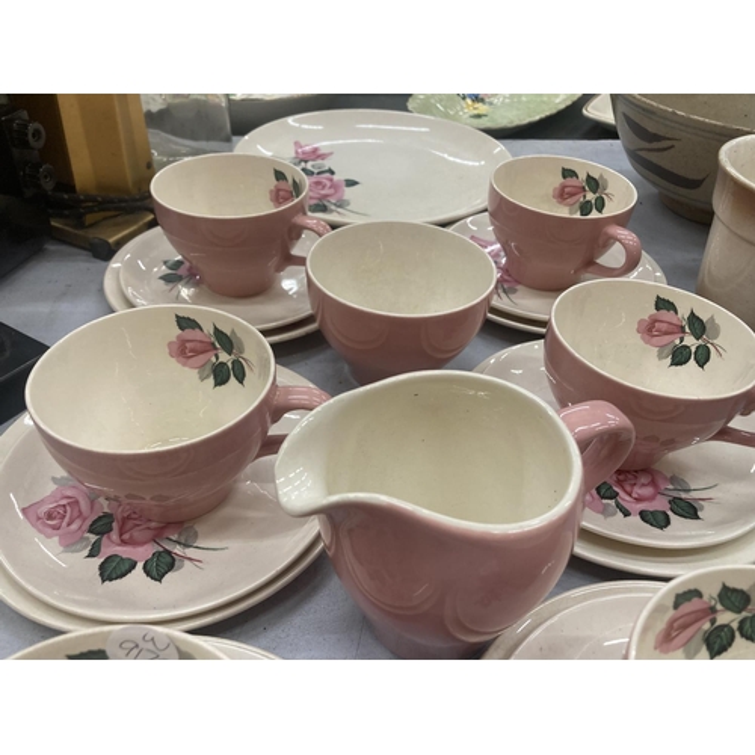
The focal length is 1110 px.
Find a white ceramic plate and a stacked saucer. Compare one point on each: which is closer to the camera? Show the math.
White ceramic plate: at (382, 163), depth ≈ 85.5 cm
Stacked saucer: at (532, 299), depth ≈ 69.0 cm
Compare the depths: 69.0 < 85.5
Closer: stacked saucer
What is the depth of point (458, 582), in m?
0.417
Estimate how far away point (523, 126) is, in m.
0.967
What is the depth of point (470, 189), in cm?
81.4
